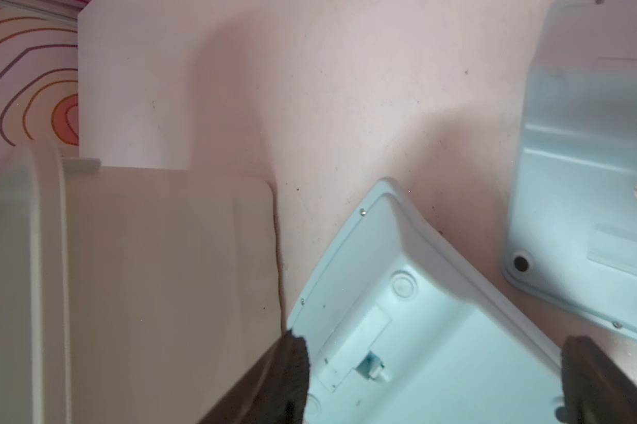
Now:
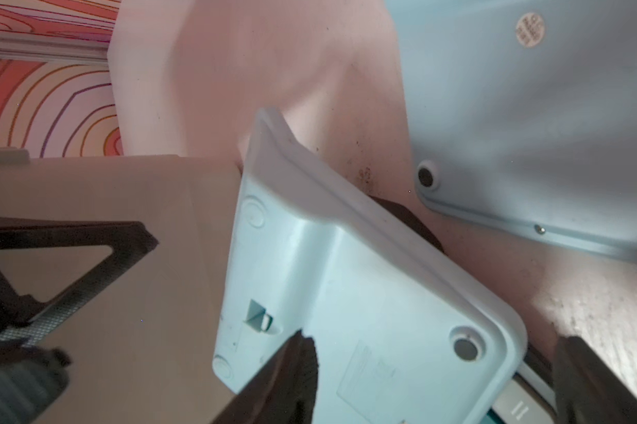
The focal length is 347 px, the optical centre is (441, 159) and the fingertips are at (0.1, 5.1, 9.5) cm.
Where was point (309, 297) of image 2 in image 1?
[426, 355]
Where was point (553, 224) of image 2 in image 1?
[631, 323]
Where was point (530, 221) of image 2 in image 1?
[611, 317]
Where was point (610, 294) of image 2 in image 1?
out of view
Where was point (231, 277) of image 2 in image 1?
[354, 329]
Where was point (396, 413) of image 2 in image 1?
out of view
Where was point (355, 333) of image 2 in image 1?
[459, 391]
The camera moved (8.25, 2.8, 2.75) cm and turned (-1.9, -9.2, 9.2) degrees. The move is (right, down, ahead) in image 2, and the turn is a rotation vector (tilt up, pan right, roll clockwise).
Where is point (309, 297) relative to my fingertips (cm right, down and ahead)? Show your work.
Match in image 1: (426, 355)
Lens distortion: small
Corrected for the turn = (426, 355) rotated by (1.9, 9.2, -9.2) degrees = (512, 338)
Parallax in x = 512 − 309 = 203 px
Pixels from centre = 512 − 441 = 71 px
Depth = (focal length × move right − pixels from centre × move ahead) / parallax = (347 × 8.25 − 71 × 2.75) / 203 = (2862.75 − 195.25) / 203 = 2667.5 / 203 = 13.1 cm
Right of the camera ≈ -5.0 cm
Down from the camera ≈ 4.8 cm
Offset = (right, down, depth) − fingertips = (-5.0, 4.8, 13.1) − (0.1, 5.1, 9.5) = (-5.1, -0.3, 3.6) cm
Is that point where the fingertips would close? no
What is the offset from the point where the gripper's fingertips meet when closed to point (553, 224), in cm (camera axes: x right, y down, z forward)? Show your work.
Match in image 1: (631, 323)
Lens distortion: small
Corrected for the turn = (631, 323) rotated by (1.9, 9.2, -9.2) degrees = (734, 287)
Parallax in x = 734 − 553 = 181 px
Pixels from centre = 734 − 441 = 293 px
Depth = (focal length × move right − pixels from centre × move ahead) / parallax = (347 × 8.25 − 293 × 2.75) / 181 = (2862.75 − 805.75) / 181 = 2057 / 181 = 11.4 cm
Right of the camera = (x − centre x) × depth / focal length = (553 − 441) × 11.4 / 347 = 3.7 cm
Down from the camera = (y − centre y) × depth / focal length = (224 − 159) × 11.4 / 347 = 2.1 cm
Offset = (right, down, depth) − fingertips = (3.7, 2.1, 11.4) − (0.1, 5.1, 9.5) = (3.6, -3.0, 1.9) cm
Is that point where the fingertips would close? no
